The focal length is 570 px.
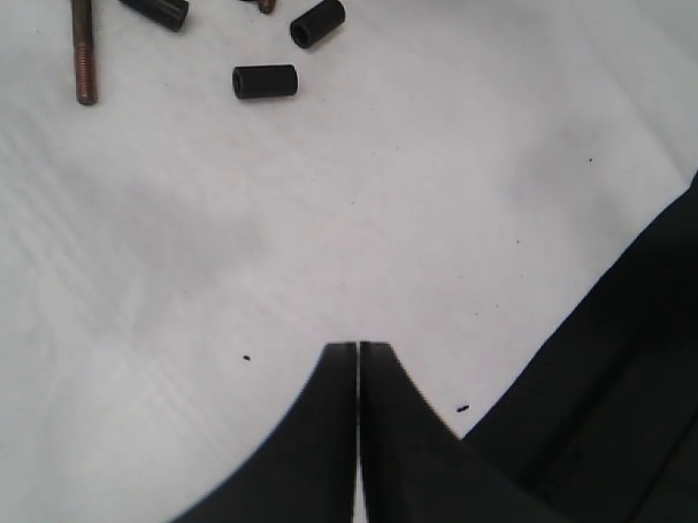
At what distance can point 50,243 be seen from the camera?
0.27 metres

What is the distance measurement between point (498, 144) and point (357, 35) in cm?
12.3

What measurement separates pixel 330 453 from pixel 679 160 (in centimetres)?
48.4

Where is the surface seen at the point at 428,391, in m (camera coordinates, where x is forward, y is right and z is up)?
(0.336, 0.046, -0.076)

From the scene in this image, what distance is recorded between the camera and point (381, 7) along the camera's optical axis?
37.9 centimetres

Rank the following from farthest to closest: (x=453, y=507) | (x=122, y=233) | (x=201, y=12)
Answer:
(x=201, y=12) → (x=122, y=233) → (x=453, y=507)

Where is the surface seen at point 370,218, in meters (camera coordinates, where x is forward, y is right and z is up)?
(0.344, 0.013, 0.026)

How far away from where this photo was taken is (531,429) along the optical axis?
0.36 m

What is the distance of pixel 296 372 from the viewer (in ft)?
1.01

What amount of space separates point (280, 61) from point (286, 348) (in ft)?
0.56

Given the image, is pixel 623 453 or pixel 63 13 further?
pixel 623 453

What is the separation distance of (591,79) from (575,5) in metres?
0.07

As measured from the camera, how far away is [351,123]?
0.35 meters

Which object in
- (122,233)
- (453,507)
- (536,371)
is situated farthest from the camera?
(536,371)

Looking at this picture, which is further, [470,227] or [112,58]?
[470,227]

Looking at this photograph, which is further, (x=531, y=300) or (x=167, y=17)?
(x=531, y=300)

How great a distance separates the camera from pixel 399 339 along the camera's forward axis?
0.34 metres

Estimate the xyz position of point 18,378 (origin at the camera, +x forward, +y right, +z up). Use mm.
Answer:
(259, -147, -52)

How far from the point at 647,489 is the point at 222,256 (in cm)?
31.1

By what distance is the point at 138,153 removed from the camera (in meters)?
0.30

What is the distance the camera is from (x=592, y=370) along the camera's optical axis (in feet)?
1.26

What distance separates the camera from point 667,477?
0.39 metres

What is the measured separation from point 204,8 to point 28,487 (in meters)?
0.26
